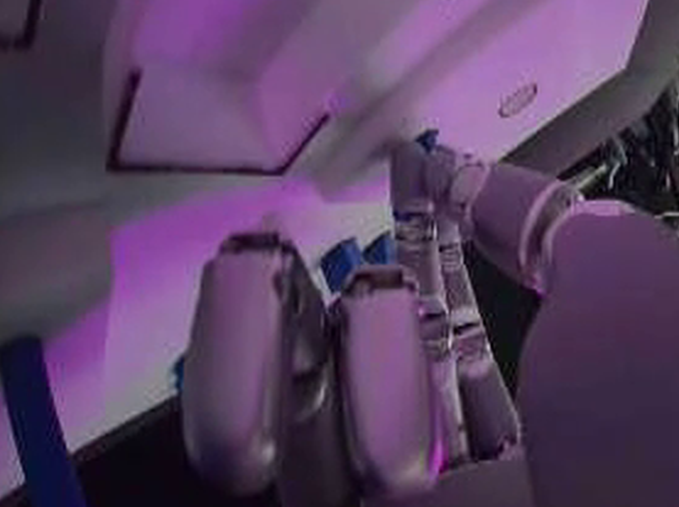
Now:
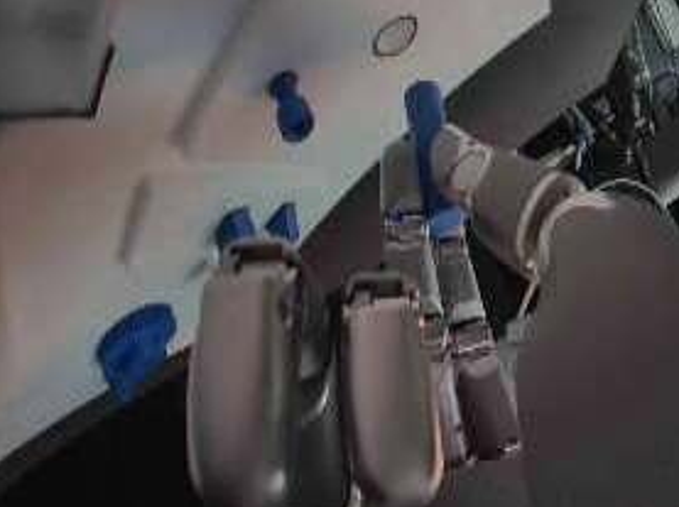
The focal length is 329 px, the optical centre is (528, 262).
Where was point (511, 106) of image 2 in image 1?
[571, 141]
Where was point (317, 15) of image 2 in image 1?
[472, 87]
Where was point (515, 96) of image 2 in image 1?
[577, 133]
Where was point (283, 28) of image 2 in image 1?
[443, 96]
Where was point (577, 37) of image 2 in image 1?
[639, 83]
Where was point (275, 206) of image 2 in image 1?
[374, 238]
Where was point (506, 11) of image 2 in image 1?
[597, 72]
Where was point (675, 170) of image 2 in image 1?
out of view
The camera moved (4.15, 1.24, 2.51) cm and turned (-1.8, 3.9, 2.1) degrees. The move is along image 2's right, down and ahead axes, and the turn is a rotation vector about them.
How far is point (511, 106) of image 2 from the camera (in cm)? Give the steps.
Match in image 1: (571, 141)
Lens distortion: too large to triangulate
Estimated depth ~ 36.2 cm
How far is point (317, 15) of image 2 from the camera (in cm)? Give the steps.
Match in image 1: (472, 87)
Lens distortion: too large to triangulate
Estimated depth ~ 8.7 cm
